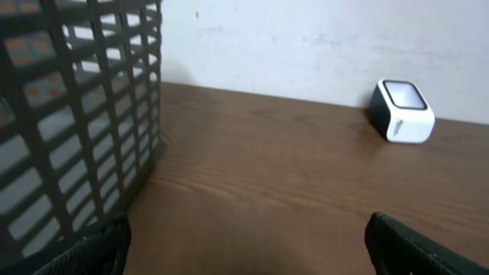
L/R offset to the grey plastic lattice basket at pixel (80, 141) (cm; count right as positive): -12.1
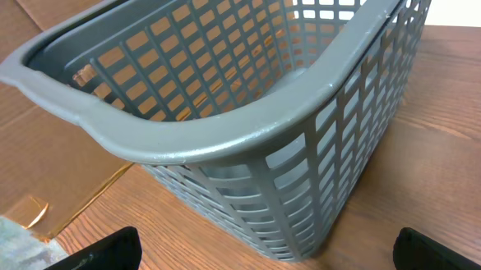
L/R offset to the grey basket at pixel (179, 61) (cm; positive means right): -11.9
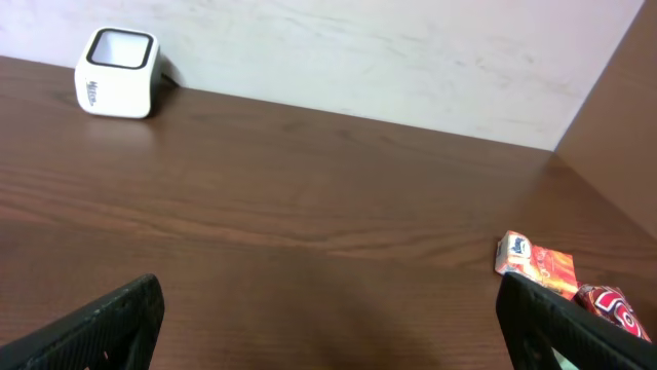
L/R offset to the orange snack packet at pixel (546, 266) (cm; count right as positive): 22.9
